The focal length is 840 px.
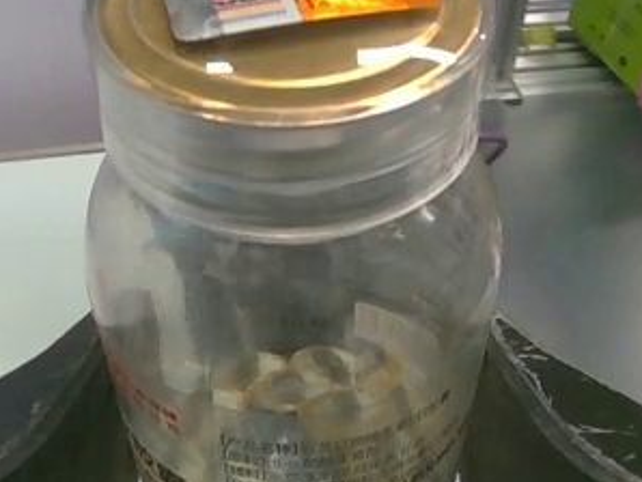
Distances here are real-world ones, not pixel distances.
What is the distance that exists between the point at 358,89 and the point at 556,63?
0.883 meters

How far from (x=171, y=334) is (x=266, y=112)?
0.111ft

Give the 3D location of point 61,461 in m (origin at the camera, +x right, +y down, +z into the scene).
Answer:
(-0.028, 0.024, 0.093)

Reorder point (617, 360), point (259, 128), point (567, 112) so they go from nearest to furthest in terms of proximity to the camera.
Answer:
1. point (259, 128)
2. point (617, 360)
3. point (567, 112)

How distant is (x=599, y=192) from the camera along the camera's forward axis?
753 mm

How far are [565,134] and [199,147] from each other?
0.783 meters

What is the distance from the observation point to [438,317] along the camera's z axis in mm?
101

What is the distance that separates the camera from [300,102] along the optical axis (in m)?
0.076

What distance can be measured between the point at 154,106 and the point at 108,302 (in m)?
0.035

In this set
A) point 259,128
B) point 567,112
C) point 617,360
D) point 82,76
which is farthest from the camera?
point 567,112

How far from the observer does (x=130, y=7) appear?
8.5 centimetres

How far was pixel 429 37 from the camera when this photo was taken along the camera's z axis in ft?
0.274

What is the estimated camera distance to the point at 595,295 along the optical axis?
26.18 inches

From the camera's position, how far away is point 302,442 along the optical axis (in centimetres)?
10.2

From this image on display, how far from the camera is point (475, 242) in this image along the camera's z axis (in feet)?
0.347

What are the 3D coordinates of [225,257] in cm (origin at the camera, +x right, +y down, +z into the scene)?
(-1.0, 0.2, 8.9)

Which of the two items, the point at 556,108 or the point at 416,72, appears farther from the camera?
the point at 556,108

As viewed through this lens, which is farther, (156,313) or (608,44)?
(608,44)

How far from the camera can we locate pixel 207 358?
0.097 meters

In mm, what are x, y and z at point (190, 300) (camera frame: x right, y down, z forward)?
(-14, 6, 93)

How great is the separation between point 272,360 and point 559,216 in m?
0.670

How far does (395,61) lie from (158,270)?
0.035 m

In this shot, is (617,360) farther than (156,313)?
Yes
